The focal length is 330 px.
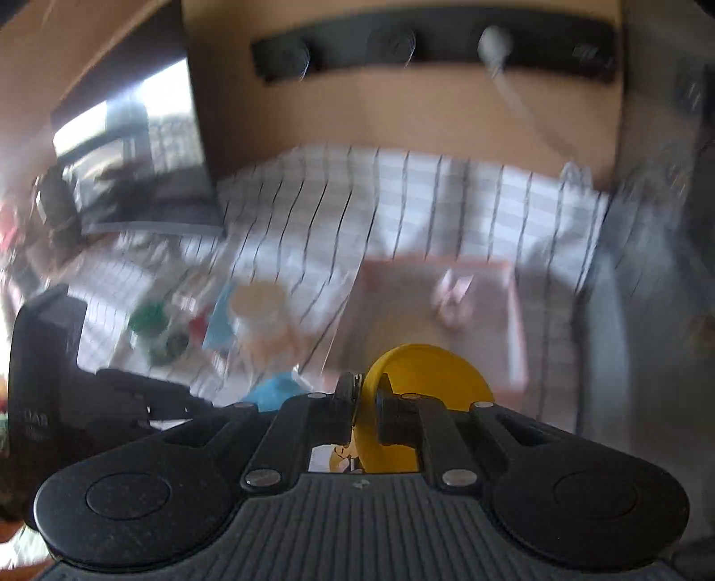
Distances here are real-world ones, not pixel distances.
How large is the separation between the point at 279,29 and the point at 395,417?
1.689ft

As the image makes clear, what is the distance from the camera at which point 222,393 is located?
16.42 inches

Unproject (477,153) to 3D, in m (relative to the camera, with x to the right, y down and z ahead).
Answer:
(0.147, -0.193, 0.382)

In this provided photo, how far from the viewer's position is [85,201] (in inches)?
24.89

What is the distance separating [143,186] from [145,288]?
8.16 inches

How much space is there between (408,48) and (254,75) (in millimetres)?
268

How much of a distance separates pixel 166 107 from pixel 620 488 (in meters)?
0.590

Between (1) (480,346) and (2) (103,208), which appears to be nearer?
(1) (480,346)

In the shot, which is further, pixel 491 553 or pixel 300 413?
pixel 300 413

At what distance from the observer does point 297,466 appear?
0.061 m

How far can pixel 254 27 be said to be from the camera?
35.8 centimetres

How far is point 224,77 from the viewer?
43.5 centimetres

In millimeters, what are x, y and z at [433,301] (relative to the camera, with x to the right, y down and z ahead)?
(94, -2, 441)

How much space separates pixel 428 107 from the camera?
0.366 m

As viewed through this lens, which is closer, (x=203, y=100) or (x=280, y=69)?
(x=280, y=69)

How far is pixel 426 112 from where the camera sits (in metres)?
0.372

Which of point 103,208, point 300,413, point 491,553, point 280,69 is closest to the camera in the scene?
point 491,553

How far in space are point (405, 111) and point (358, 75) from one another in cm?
8.2

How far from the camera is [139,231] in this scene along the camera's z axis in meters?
0.590

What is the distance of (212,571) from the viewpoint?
32 mm

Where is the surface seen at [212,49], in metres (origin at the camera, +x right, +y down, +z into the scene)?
(-0.259, -0.434, 0.402)

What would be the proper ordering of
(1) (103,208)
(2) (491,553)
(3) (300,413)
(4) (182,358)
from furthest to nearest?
1. (1) (103,208)
2. (4) (182,358)
3. (3) (300,413)
4. (2) (491,553)

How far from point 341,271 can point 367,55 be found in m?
0.313
